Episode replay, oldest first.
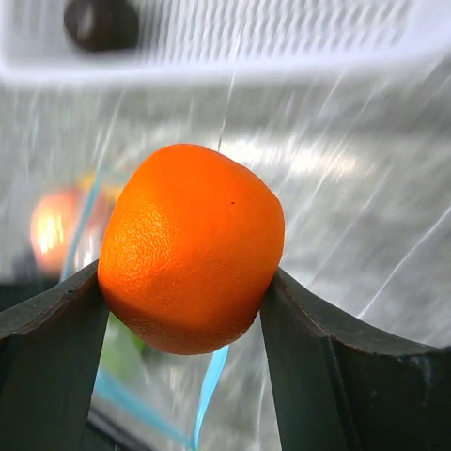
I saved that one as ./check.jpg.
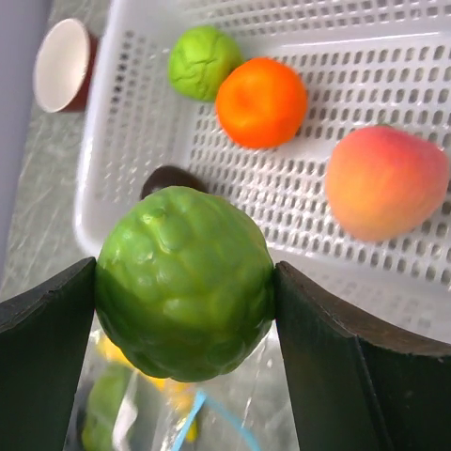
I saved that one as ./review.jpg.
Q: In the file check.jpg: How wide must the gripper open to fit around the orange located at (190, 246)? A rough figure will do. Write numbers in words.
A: fifty-eight millimetres
